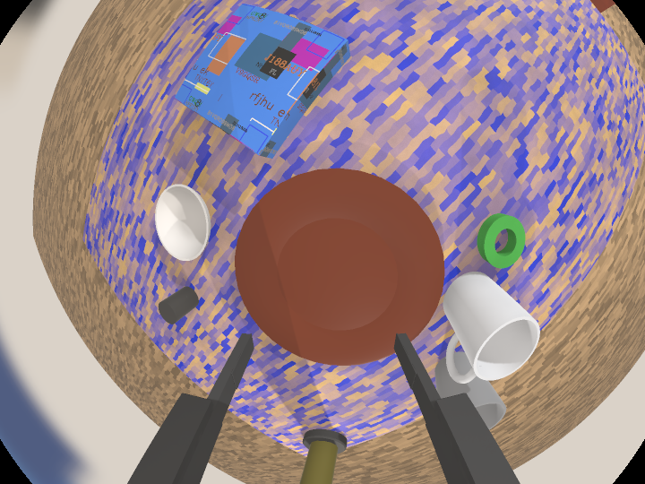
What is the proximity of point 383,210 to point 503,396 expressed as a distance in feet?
6.55

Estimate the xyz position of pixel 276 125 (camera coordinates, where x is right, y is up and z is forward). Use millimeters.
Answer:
(-44, 112, 204)

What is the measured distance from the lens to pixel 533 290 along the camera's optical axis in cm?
22.8

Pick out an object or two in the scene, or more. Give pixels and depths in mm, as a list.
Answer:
- cylinder [178, 305]: 278 mm
- box [262, 75]: 192 mm
- bowl [183, 221]: 288 mm
- plate [339, 266]: 263 mm
- cup [474, 390]: 188 mm
- mug [479, 321]: 168 mm

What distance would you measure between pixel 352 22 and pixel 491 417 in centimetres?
51.1

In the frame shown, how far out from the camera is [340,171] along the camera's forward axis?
8.91 inches

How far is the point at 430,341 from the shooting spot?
271 millimetres

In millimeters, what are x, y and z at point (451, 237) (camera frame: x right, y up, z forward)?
(145, 6, 236)

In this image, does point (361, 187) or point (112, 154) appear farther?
point (112, 154)

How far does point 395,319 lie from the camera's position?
0.26 metres

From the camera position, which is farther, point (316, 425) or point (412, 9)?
point (316, 425)

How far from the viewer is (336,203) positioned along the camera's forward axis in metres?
0.24

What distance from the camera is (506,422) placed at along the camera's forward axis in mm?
1197

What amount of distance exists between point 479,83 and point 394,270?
246 millimetres

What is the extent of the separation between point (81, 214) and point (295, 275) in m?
2.69

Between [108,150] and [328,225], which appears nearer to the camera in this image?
[328,225]

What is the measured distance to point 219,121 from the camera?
0.694 feet

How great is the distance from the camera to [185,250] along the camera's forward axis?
284 millimetres
